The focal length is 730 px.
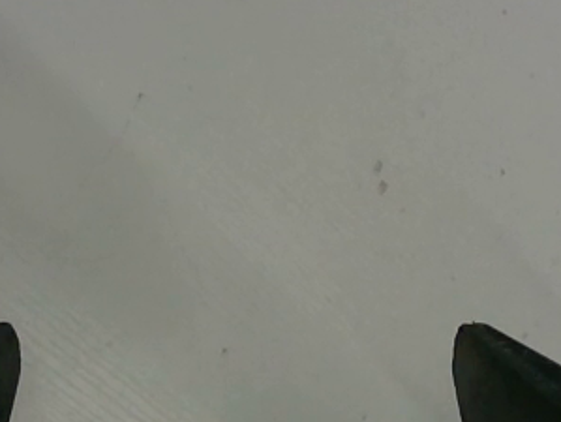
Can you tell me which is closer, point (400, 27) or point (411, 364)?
point (411, 364)

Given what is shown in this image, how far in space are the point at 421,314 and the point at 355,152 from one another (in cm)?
9.6

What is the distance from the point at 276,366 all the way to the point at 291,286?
41 millimetres

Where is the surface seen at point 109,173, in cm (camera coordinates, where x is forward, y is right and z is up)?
(32.7, -7.6, 1.6)

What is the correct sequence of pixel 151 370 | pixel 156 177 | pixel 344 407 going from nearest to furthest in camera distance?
1. pixel 151 370
2. pixel 156 177
3. pixel 344 407

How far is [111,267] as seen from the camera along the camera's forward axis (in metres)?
0.319

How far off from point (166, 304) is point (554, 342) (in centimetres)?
26.1

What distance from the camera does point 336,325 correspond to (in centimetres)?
37.4

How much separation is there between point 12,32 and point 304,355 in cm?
20.1

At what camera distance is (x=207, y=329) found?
0.337 metres

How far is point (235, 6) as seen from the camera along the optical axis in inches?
15.00

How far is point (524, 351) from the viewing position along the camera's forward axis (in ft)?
0.399

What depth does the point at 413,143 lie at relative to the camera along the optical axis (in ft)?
1.402

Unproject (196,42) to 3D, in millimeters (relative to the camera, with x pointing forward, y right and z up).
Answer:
(364, -42, 82)

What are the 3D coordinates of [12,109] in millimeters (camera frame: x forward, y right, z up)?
(310, -114, 43)

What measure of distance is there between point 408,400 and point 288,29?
209 millimetres

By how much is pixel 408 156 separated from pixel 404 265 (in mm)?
64

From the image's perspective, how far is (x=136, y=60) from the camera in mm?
345

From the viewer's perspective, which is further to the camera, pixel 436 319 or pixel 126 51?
pixel 436 319

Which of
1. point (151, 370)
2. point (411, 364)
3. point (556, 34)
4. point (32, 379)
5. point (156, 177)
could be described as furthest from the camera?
point (556, 34)

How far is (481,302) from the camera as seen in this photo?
43.0 cm

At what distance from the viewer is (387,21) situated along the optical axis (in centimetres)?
43.5

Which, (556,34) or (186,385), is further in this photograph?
(556,34)
